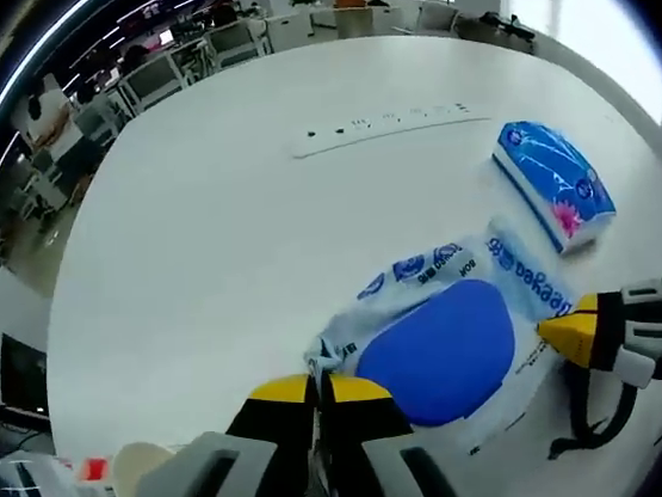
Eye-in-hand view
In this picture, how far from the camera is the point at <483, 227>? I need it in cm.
Roughly 21.8 cm from the viewpoint.
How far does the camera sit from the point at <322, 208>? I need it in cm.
Close to 25.5 cm.
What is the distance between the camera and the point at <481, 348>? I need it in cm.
It's 14.8 cm away.
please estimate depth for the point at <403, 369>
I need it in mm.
Looks like 148 mm.
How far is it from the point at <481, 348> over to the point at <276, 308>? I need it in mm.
About 165 mm, straight-line.
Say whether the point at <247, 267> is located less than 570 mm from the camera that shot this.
yes
